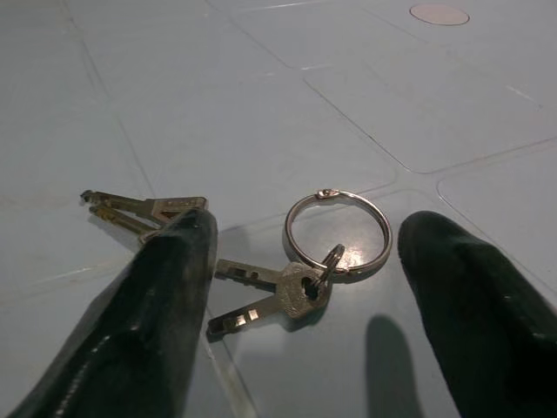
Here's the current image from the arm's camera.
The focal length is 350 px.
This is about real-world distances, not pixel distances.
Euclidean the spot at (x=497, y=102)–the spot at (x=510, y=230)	10cm
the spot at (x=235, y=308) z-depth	12cm
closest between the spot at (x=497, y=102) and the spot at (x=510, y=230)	the spot at (x=510, y=230)
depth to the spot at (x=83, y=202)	15cm
